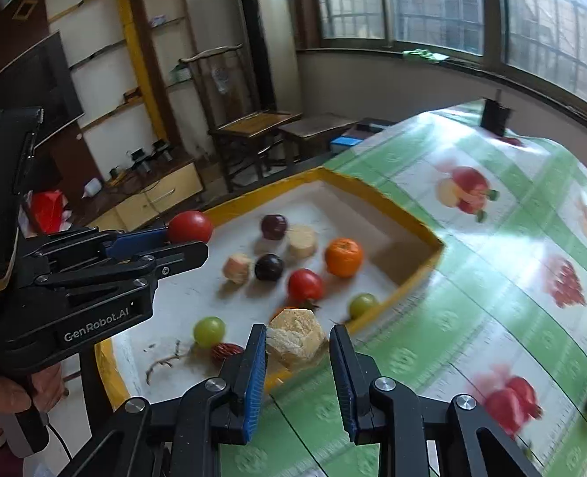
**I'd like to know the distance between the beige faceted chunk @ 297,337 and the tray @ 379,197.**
My estimate is 20cm.

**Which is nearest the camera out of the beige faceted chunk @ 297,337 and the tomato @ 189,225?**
It looks like the beige faceted chunk is nearer.

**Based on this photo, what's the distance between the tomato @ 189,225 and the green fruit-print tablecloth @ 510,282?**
Best guess: 31cm.

